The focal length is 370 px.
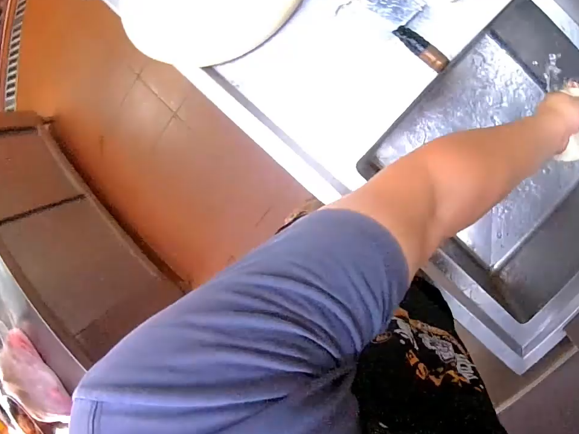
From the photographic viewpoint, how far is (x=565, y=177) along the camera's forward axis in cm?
71.8

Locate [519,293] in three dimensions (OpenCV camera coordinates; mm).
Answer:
(486, 168, 672)

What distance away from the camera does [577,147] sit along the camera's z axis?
43.3cm

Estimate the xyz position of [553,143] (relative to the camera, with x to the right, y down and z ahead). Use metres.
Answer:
(0.316, -0.091, 0.359)

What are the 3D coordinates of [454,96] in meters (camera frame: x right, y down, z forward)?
(0.378, -0.286, 0.774)

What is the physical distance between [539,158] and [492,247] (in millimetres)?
535

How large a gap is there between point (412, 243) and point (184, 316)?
0.169 meters

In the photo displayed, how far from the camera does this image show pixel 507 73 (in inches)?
28.41

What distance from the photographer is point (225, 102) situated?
2.063 feet

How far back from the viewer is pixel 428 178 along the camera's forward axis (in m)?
0.293

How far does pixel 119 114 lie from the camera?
1495 millimetres

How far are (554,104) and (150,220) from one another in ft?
5.472

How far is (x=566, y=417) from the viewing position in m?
0.479

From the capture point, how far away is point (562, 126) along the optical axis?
358 mm

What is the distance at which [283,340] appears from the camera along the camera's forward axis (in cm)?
17.0
